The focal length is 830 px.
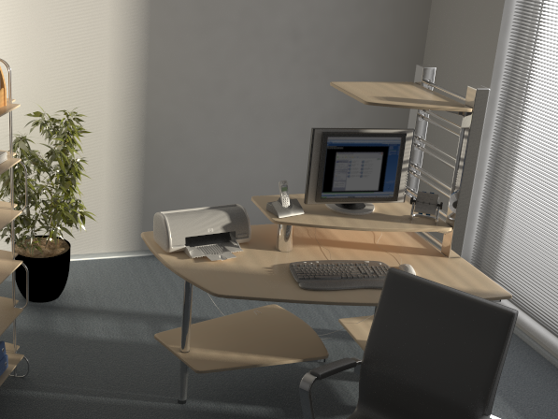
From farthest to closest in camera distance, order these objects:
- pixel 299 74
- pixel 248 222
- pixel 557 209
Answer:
pixel 299 74, pixel 557 209, pixel 248 222

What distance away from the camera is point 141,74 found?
5.08 metres

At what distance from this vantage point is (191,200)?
5.52 m

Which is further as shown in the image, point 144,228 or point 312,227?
point 144,228

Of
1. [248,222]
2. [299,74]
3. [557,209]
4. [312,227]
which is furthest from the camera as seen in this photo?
[299,74]

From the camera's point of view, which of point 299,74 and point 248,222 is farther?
point 299,74

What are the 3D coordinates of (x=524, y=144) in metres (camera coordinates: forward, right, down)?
(4.94, 1.45, -0.39)

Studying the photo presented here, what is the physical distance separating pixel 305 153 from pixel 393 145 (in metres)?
1.75

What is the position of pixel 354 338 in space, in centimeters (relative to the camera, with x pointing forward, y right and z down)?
(445, 40, 68)

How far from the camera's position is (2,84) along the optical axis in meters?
3.48

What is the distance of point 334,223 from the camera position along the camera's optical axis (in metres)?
3.90

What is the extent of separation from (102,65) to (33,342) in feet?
5.60

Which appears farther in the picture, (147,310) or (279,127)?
(279,127)

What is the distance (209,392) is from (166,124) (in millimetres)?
1895

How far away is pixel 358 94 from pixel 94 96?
1.91 m

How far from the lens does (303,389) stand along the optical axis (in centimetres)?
283

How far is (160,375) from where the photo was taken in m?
4.18

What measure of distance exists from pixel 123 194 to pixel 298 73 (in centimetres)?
139

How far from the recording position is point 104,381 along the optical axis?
13.4 feet

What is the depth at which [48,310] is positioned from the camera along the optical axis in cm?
469

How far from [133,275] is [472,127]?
2.42m

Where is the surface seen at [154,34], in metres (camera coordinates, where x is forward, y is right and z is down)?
(5.02, -0.76, -1.07)

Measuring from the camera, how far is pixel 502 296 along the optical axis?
3.70 m
